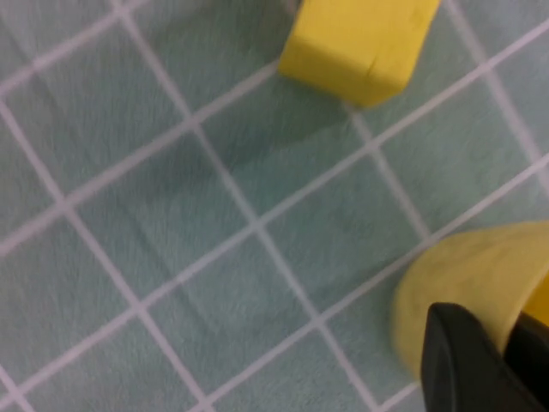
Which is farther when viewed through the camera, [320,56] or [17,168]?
[17,168]

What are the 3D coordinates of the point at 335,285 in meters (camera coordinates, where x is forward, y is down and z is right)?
(0.193, 0.027, 0.022)

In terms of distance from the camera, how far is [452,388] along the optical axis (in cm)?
7.9

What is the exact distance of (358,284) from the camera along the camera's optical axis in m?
0.193

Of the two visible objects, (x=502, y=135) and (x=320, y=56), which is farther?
(x=502, y=135)

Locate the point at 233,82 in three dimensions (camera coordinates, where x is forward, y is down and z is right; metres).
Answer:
(0.187, -0.046, -0.015)

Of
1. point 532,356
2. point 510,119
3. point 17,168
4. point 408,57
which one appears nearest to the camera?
point 532,356

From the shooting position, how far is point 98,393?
7.22 inches

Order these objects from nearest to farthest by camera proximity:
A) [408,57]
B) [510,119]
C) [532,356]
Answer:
1. [532,356]
2. [408,57]
3. [510,119]

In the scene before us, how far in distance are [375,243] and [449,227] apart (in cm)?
2.9

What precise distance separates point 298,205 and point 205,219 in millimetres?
34

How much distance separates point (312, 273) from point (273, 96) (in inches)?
2.60

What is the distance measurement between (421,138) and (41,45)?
0.453 feet

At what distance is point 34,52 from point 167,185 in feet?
0.206

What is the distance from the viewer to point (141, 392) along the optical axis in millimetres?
185

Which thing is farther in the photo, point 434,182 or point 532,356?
point 434,182

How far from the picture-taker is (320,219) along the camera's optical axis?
0.192m

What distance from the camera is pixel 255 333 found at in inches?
7.46

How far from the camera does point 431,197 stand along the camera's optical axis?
19.6cm

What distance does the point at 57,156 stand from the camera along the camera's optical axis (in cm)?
18.0

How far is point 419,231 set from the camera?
0.196m

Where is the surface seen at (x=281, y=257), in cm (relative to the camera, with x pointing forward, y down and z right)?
(19.0, 1.7, 0.2)

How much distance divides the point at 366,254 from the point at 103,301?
9.6 cm
